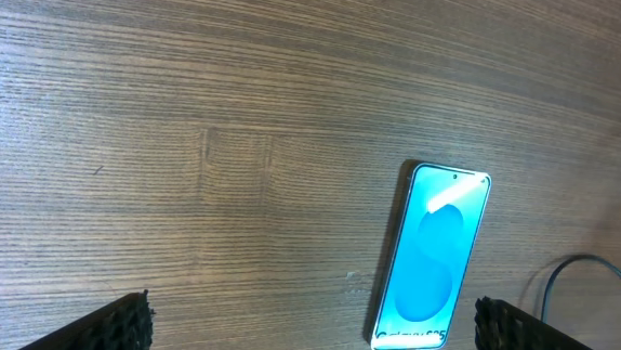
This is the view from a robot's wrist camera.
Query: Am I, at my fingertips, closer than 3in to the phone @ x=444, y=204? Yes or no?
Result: no
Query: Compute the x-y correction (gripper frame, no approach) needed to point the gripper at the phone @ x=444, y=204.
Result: 3.5in right and 1.9in down
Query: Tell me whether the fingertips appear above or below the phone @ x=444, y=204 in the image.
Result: below
